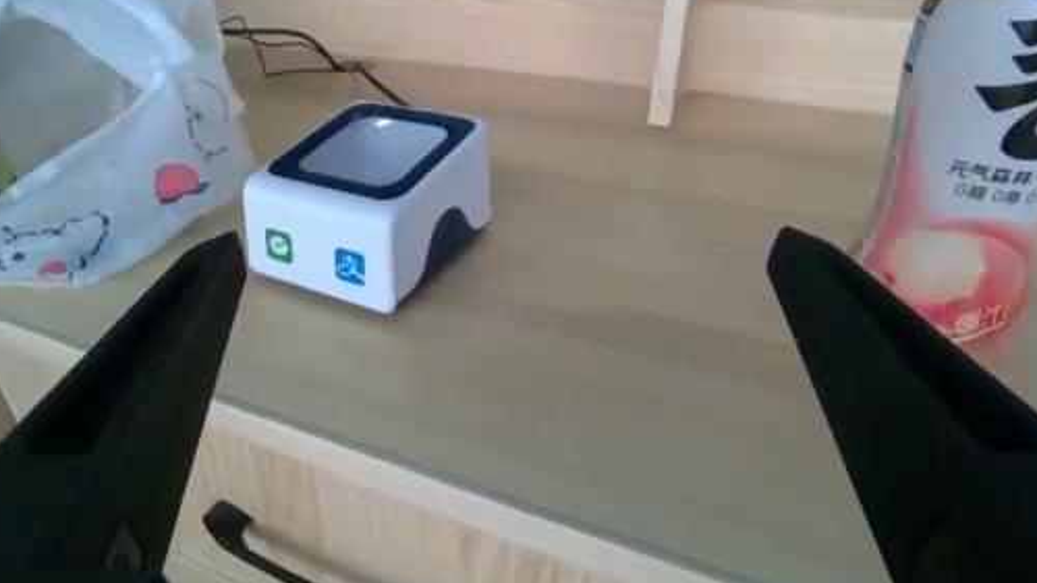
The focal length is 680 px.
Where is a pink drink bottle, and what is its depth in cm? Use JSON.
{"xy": [1017, 115], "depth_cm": 21.3}
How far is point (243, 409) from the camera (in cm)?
29.6
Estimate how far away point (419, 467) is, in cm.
26.5
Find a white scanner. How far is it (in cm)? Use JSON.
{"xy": [366, 204], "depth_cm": 32.3}
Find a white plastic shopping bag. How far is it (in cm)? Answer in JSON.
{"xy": [73, 177], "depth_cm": 38.9}
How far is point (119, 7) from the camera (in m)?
0.48
